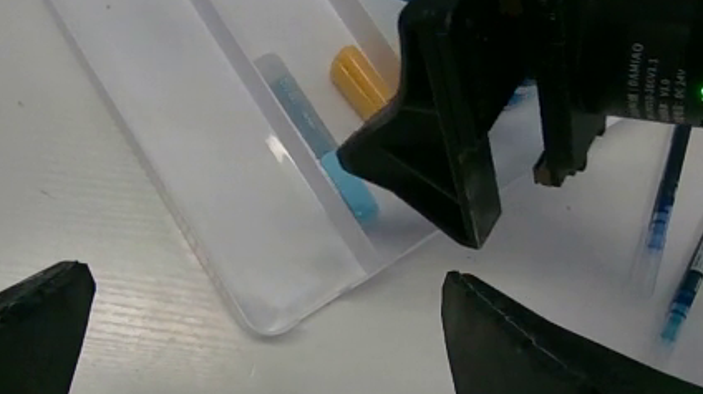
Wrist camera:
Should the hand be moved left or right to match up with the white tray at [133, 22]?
left
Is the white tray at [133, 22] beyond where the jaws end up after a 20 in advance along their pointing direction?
No
